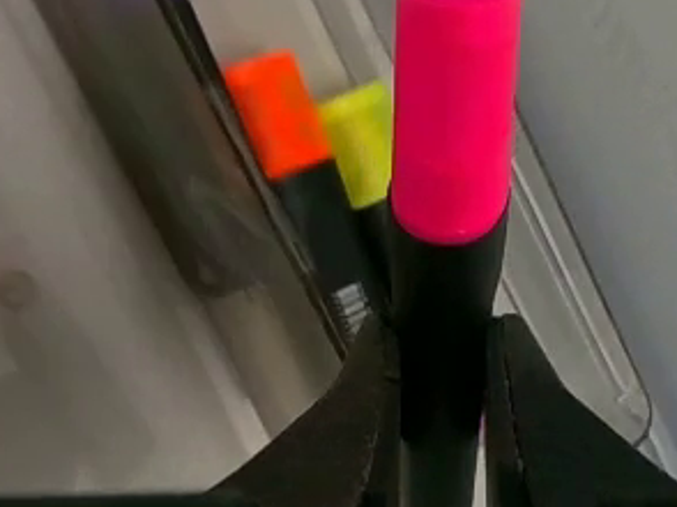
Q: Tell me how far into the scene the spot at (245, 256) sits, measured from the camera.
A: 234 mm
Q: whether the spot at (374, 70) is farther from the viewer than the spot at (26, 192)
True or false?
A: true
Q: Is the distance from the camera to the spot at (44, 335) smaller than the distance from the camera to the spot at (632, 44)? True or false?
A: true
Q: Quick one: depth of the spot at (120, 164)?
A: 240 mm
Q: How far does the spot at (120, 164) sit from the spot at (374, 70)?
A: 89 mm
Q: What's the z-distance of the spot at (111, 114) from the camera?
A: 237 mm
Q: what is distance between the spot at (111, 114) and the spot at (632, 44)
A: 179 mm
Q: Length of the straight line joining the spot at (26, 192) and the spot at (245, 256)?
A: 54 mm
